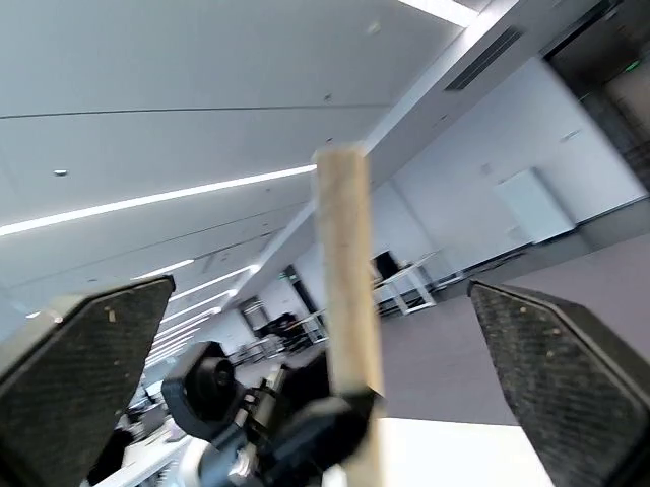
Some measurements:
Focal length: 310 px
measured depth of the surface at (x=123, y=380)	7.3 cm
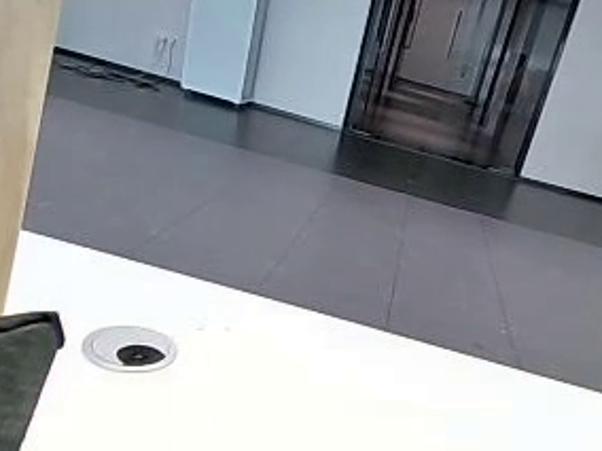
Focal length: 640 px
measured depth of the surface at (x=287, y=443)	37.2 cm
